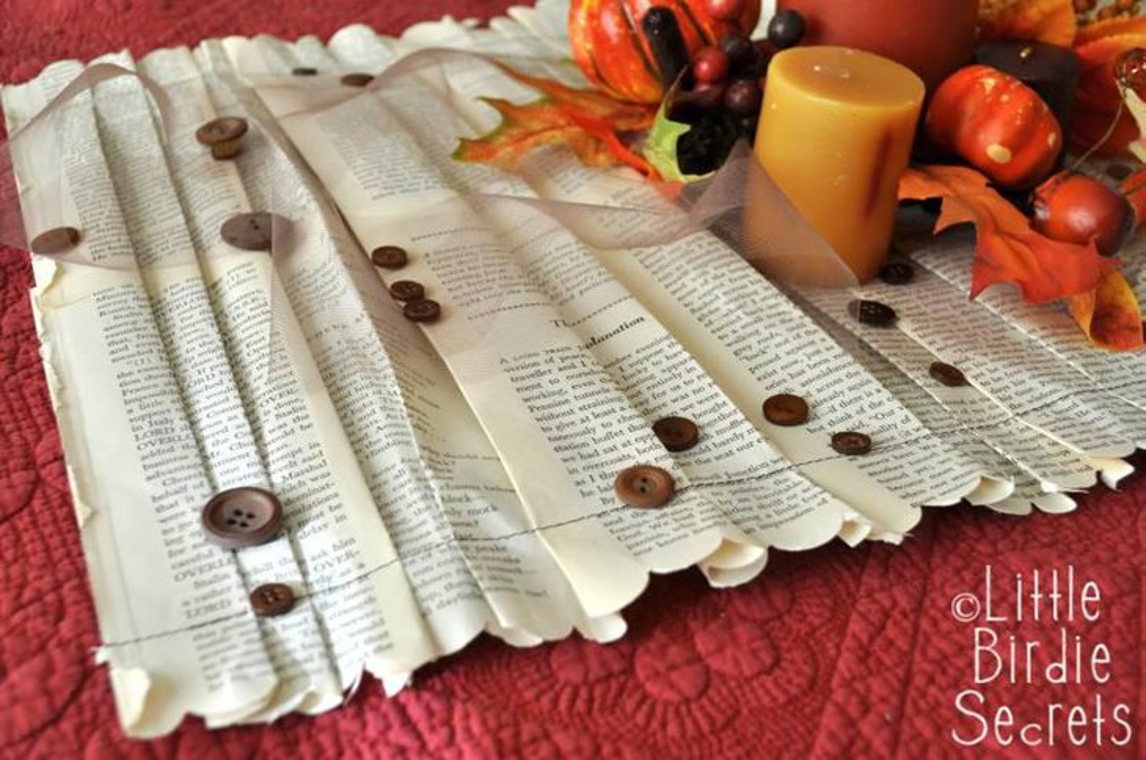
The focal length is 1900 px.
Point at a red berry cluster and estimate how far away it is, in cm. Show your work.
Position in the image: (727, 87)
Opposite edges: (683, 170), (781, 11)
Size in pixels = √((781 - 683)² + (170 - 11)²) = 187 px
Real size ≈ 7.4 cm
Distance = focal length × real size / size in pixels = 1900 × 7.4 / 187 = 75.2 cm
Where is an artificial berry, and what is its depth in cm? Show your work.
Position in the image: (1082, 212)
Opposite edges: (1035, 195), (1132, 230)
Size in pixels = √((1132 - 1035)² + (230 - 195)²) = 103 px
Real size ≈ 3.8 cm
Distance = focal length × real size / size in pixels = 1900 × 3.8 / 103 = 70.1 cm
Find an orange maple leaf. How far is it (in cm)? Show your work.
Position in the image: (1029, 255)
Opposite edges: (909, 170), (1142, 336)
Size in pixels = √((1142 - 909)² + (336 - 170)²) = 286 px
Real size ≈ 10.6 cm
Distance = focal length × real size / size in pixels = 1900 × 10.6 / 286 = 70.4 cm
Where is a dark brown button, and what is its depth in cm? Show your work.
Position in the image: (242, 517)
Opposite edges: (203, 522), (281, 512)
Size in pixels = √((281 - 203)² + (522 - 512)²) = 79 px
Real size ≈ 2.5 cm
Distance = focal length × real size / size in pixels = 1900 × 2.5 / 79 = 60.1 cm
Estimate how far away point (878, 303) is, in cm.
71.6
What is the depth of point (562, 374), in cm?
66.1
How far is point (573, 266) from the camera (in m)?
0.725
